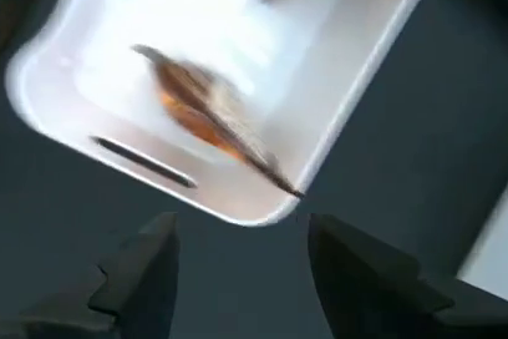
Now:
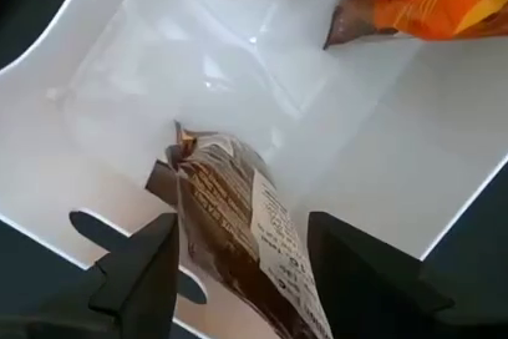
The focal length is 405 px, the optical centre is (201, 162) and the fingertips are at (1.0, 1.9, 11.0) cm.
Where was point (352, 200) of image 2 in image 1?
[303, 107]
